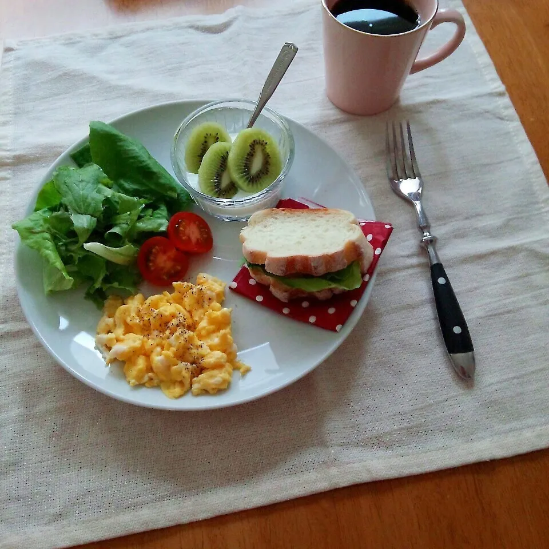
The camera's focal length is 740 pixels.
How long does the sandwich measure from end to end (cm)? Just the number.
8.9

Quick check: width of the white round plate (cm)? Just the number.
24.6

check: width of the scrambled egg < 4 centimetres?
no

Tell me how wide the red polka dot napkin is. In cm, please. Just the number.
9.8

